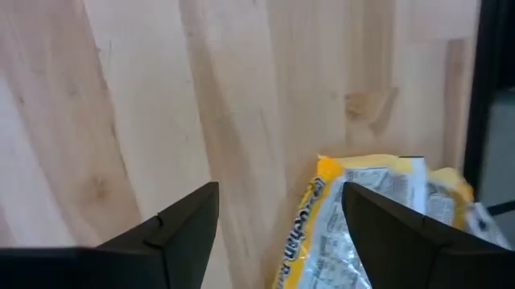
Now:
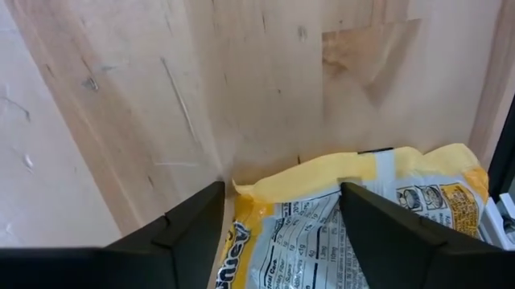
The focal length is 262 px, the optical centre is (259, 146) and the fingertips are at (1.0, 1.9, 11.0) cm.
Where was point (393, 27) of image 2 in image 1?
[384, 92]
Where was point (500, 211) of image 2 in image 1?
[477, 217]
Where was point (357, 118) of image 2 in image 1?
[367, 145]
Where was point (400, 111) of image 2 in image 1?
[394, 141]
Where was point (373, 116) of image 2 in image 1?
[377, 144]
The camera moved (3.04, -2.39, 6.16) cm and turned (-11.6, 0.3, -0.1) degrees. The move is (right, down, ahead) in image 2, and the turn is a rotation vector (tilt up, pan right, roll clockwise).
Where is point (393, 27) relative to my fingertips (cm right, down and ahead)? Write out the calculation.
Match in image 1: (384, 92)
Lens distortion: small
Corrected for the turn = (384, 92) rotated by (11.6, -0.3, 0.1) degrees = (391, 34)
Parallax in y = 34 − 27 = 7 px, too small to triangulate
Depth ≈ 9.4 cm
Right of the camera = (x − centre x) × depth ÷ focal length = (393 − 259) × 9.4 ÷ 262 = 4.8 cm
Down from the camera = (y − centre y) × depth ÷ focal length = (27 − 146) × 9.4 ÷ 262 = -4.3 cm
From the fingertips = (right, down, depth) − fingertips = (4.8, -4.3, 9.4) − (1.0, 1.9, 11.0) = (3.8, -6.2, -1.6) cm
Would closing now pinch that exact spot? no
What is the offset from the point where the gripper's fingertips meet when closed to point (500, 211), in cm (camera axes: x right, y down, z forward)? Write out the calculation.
Match in image 1: (477, 217)
Lens distortion: small
Corrected for the turn = (477, 217) rotated by (11.6, -0.3, 0.1) degrees = (467, 162)
Parallax in y = 162 − 211 = -49 px
Pixels from centre = 162 − 146 = 16 px
Depth = (focal length × move down − pixels from centre × move ahead) ÷ parallax = (262 × (-2.39) − 16 × 6.16) ÷ (-49) = (-626.18 − 98.56) ÷ (-49) = -724.74 ÷ (-49) = 14.8 cm
Right of the camera ≈ 13.8 cm
Down from the camera ≈ 3.7 cm
From the fingertips = (right, down, depth) − fingertips = (13.8, 3.7, 14.8) − (1.0, 1.9, 11.0) = (12.8, 1.8, 3.8) cm
Would closing now pinch that exact spot? no
